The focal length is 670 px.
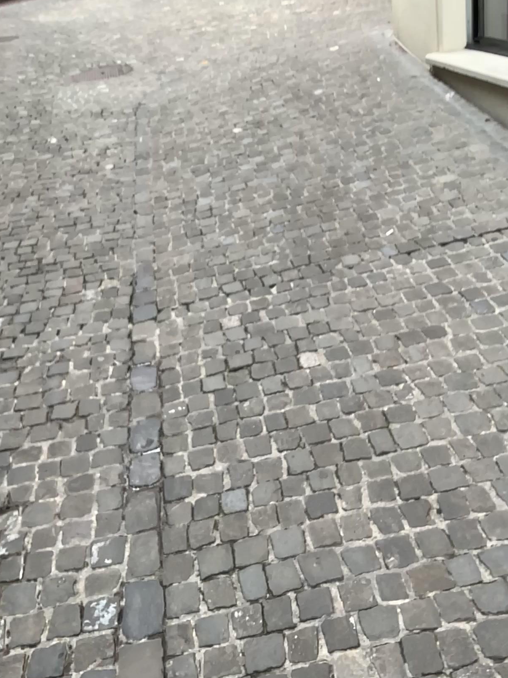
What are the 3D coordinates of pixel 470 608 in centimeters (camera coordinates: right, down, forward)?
(53, 66, 170)

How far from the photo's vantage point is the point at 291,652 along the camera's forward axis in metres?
1.67

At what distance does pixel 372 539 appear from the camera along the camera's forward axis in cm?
191

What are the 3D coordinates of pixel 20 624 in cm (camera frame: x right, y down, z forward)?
(-63, 76, 184)

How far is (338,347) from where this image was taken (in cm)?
267

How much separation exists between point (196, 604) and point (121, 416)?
90 cm

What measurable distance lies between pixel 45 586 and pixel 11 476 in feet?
1.75

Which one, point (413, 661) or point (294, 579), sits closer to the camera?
point (413, 661)

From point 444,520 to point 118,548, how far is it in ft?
3.13

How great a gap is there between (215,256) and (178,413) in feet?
4.12

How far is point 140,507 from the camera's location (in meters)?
2.15

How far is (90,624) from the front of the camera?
1.82 meters

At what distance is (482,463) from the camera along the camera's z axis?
81.1 inches

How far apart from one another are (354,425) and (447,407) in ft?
1.06

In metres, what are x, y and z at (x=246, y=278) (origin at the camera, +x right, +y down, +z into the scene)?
(-0.03, -0.30, 3.28)

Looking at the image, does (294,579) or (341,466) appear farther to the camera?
(341,466)

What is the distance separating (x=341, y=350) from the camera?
2653mm

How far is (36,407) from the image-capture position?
8.73 ft

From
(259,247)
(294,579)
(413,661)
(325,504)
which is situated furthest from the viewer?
(259,247)

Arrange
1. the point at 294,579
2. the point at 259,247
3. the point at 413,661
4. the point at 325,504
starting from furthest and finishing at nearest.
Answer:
the point at 259,247, the point at 325,504, the point at 294,579, the point at 413,661

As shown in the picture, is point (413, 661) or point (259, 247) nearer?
point (413, 661)

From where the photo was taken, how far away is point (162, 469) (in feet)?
7.51

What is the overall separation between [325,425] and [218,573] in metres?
0.65
